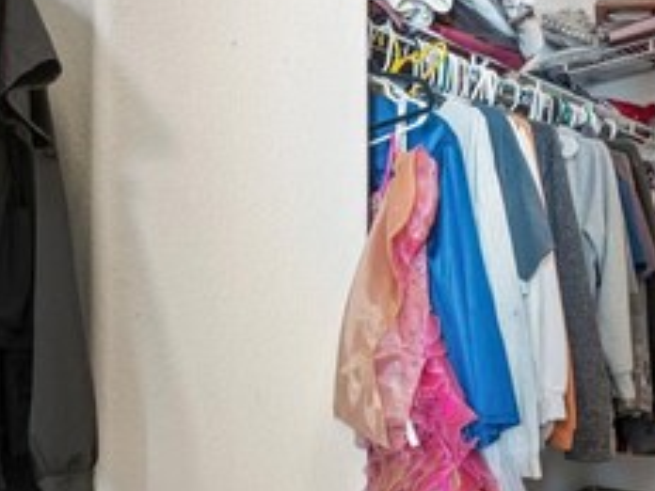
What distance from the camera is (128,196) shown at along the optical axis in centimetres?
109

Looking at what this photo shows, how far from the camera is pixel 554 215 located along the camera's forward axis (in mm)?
1714

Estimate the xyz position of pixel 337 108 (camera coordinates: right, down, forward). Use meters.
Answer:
(0.03, -0.25, 1.41)

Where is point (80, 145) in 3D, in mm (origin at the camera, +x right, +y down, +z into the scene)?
(-356, -137, 1110)

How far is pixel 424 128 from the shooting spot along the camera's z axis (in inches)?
61.1

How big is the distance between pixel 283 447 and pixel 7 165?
2.06 ft

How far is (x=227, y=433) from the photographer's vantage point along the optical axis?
118 cm

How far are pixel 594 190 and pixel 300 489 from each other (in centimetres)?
113

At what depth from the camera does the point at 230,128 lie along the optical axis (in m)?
1.23

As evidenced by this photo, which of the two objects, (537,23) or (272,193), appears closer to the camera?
(272,193)

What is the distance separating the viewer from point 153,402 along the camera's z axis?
3.58 ft

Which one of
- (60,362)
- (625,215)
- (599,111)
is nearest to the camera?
(60,362)

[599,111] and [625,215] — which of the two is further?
[599,111]

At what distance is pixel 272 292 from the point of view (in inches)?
49.9

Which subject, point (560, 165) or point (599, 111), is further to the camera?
point (599, 111)

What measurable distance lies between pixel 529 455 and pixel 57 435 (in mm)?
929

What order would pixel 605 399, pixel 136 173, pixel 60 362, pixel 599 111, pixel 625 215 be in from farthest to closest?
pixel 599 111
pixel 625 215
pixel 605 399
pixel 136 173
pixel 60 362

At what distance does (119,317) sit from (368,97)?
0.74m

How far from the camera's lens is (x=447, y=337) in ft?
4.49

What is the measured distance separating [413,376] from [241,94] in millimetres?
574

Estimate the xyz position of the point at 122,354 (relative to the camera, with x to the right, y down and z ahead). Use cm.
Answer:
(-29, 17, 106)

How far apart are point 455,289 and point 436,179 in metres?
0.23

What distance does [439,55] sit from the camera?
5.73 feet
